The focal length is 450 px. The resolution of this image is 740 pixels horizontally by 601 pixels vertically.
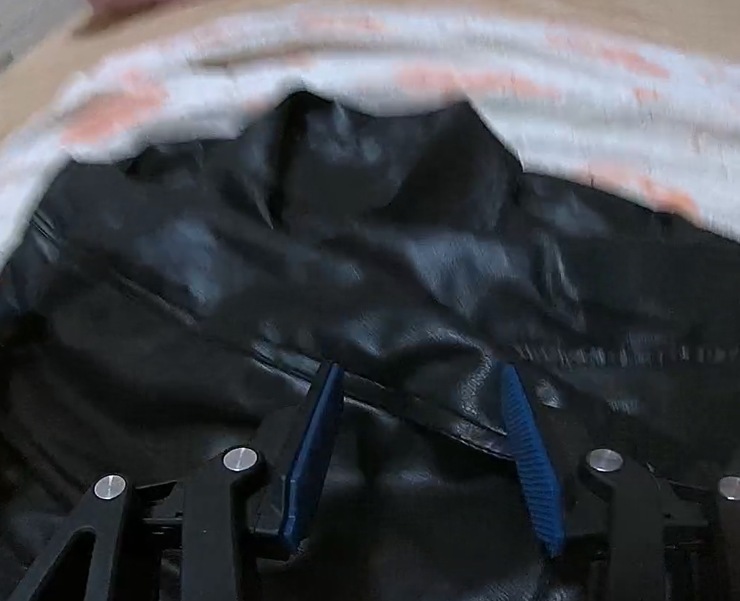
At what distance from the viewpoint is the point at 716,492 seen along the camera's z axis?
0.059m

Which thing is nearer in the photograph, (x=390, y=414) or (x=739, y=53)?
(x=390, y=414)

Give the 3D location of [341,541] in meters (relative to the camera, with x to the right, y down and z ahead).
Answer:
(-0.010, 0.070, 0.118)

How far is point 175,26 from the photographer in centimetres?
58.2

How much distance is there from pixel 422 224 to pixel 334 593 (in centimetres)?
15.1

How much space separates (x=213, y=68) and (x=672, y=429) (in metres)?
0.465

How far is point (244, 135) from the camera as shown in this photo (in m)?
0.260

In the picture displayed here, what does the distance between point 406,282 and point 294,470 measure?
4.00 inches

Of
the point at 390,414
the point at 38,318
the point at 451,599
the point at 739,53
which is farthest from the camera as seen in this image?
the point at 739,53

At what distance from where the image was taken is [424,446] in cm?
13.0

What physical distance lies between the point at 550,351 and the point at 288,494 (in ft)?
0.360

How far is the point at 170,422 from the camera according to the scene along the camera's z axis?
15.1cm

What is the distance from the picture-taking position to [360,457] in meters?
0.134

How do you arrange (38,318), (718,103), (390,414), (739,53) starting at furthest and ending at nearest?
(739,53) > (718,103) > (38,318) > (390,414)

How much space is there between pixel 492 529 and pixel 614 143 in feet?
0.854

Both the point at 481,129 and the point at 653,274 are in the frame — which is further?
the point at 481,129

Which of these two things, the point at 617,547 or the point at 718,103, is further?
the point at 718,103

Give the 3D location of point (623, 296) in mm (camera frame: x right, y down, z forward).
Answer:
(96, 0, 152)

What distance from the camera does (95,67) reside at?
488 mm

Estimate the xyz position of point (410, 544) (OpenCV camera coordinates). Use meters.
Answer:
(0.009, 0.069, 0.114)

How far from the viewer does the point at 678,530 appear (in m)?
0.058

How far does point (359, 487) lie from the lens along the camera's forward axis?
5.07 inches

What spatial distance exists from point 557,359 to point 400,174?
12.0cm
